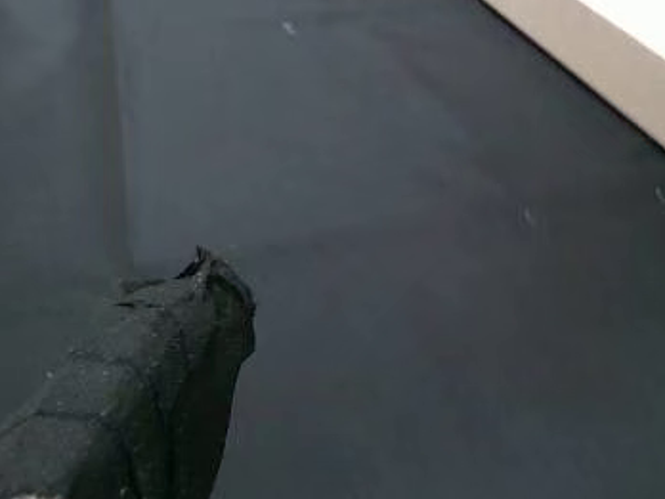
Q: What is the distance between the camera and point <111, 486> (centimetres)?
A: 6.8 centimetres.
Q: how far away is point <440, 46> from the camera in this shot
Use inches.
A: 15.9 inches.
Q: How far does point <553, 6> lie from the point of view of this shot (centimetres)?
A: 36.7 centimetres.
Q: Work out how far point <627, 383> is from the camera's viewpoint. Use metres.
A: 0.207 metres.
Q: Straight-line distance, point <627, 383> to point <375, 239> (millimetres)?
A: 100 millimetres.
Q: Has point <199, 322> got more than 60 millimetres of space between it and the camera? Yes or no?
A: Yes.
